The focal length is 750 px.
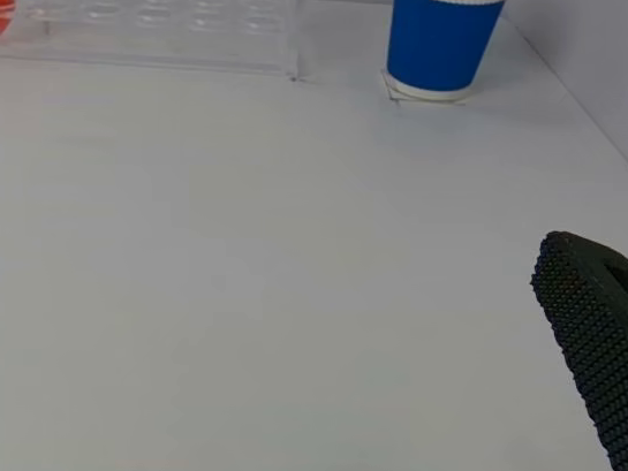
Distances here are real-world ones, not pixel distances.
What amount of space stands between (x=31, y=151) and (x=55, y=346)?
161mm

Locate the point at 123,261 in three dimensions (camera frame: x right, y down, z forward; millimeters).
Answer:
(-88, 12, 339)

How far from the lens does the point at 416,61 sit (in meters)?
0.51

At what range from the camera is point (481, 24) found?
49.7cm

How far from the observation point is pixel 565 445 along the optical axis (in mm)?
290

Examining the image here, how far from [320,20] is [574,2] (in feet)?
0.61

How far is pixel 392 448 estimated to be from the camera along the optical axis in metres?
0.28

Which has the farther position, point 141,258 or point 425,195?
point 425,195

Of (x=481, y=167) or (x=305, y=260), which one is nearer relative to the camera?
(x=305, y=260)

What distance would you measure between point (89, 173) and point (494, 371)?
0.749ft

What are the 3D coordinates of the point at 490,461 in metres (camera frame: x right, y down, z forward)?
(0.062, 0.082, 0.278)

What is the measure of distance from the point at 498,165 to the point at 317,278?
0.549ft

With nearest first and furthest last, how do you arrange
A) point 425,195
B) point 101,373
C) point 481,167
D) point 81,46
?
point 101,373, point 425,195, point 481,167, point 81,46

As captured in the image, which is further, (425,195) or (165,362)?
(425,195)

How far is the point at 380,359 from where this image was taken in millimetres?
312

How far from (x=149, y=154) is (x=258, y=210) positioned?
7.9cm

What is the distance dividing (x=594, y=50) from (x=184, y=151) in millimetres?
293

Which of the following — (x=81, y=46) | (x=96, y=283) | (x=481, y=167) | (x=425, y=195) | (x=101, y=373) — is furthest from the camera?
(x=81, y=46)

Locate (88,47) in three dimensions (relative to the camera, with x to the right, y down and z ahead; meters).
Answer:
(-0.159, -0.132, 0.518)

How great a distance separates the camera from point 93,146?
421mm

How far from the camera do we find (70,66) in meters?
0.51

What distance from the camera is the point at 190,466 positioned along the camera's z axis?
0.25 meters

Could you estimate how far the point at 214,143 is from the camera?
0.44m
